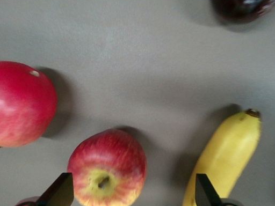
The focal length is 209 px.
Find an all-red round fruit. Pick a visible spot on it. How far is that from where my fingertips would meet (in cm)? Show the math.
Where the fingertips would meet: at (134, 185), depth ≈ 16.4 cm
All-red round fruit: at (11, 104), depth ≈ 16.4 cm
Ahead = object depth - fingertip depth = 16.4 - 16.4 = 0.0 cm
Right of the fingertips ≈ -9.8 cm
Down from the fingertips ≈ -6.3 cm
Distance = √(ahead² + right² + down²) = √(0.0² + (-9.8)² + (-6.3)²) = 11.7 cm
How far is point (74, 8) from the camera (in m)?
0.214
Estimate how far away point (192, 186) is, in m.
0.206
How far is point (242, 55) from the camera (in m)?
0.209
